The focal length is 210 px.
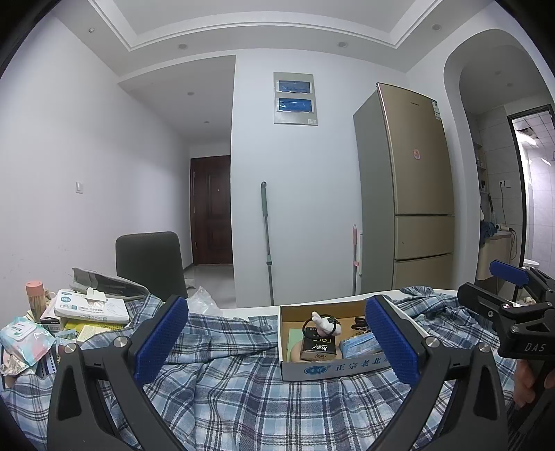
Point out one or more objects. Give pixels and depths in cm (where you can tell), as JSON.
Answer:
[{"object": "dark chair", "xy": [149, 264], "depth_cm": 89.3}, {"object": "blue plaid cloth", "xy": [243, 392], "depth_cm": 21.4}, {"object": "gold fridge", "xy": [413, 187], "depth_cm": 100.6}, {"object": "pink-lidded jar", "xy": [35, 295]}, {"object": "shallow cardboard box", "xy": [333, 369], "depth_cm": 24.3}]

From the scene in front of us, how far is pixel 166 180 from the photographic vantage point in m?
2.89

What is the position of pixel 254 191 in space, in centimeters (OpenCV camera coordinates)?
(-15.5, -29.6, 145.2)

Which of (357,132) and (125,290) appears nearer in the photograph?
(125,290)

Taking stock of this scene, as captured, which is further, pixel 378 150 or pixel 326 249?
pixel 326 249

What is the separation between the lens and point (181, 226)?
3.55 m

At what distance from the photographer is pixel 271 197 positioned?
1461 mm

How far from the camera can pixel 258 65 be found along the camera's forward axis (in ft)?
4.49

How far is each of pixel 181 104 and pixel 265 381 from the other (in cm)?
296.6

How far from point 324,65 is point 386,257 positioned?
1.64m

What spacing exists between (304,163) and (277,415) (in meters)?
1.48

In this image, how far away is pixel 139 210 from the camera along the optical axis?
215.6cm

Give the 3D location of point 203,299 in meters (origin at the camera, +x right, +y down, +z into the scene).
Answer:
(-0.174, 0.154, 0.468)

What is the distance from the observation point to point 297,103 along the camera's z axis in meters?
1.41

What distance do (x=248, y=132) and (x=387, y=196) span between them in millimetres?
1047

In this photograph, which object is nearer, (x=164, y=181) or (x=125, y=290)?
(x=125, y=290)

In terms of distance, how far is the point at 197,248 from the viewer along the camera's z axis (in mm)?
4055

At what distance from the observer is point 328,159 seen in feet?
4.80
